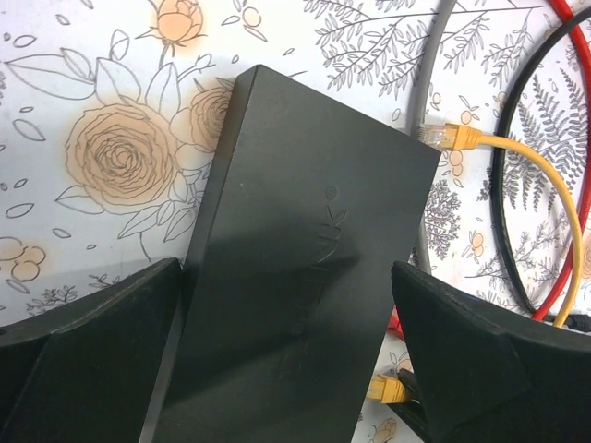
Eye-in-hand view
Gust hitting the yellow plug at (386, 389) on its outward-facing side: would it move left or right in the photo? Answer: left
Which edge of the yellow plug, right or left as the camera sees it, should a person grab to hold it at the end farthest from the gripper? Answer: right
